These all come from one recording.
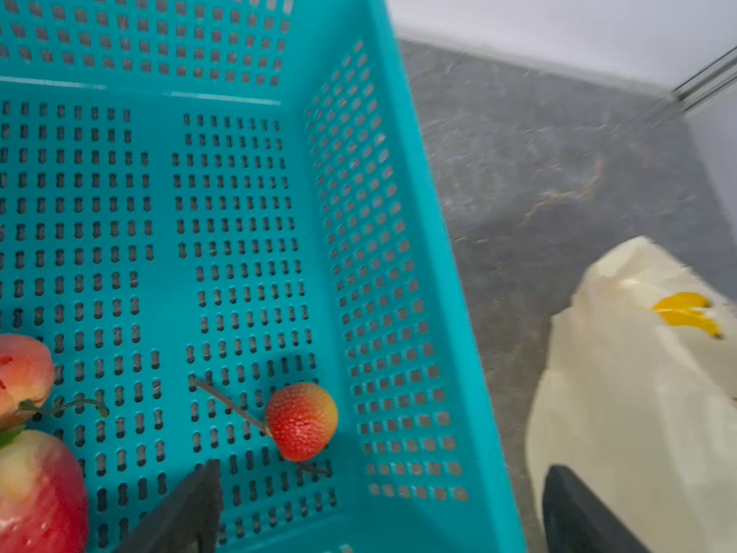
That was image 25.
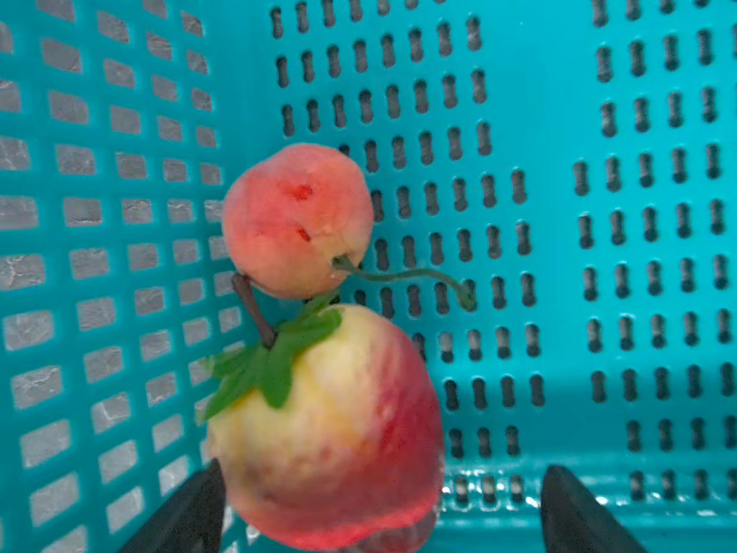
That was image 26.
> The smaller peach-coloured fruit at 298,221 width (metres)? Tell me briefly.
That'd be about 0.040 m.
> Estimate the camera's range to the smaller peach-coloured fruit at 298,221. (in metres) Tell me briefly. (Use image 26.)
0.110 m, roughly.
